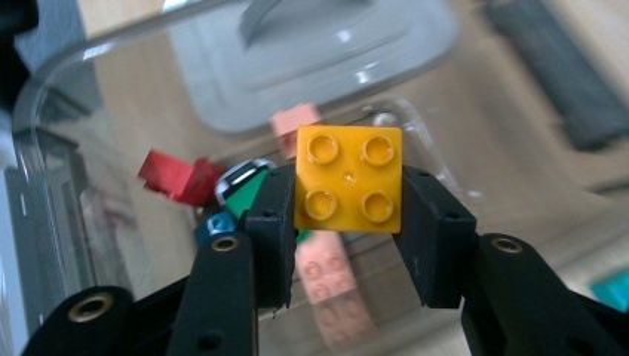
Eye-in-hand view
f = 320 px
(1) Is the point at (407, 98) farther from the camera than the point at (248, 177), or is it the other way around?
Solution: point at (407, 98)
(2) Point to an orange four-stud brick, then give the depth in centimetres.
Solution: (349, 178), 10.2 centimetres
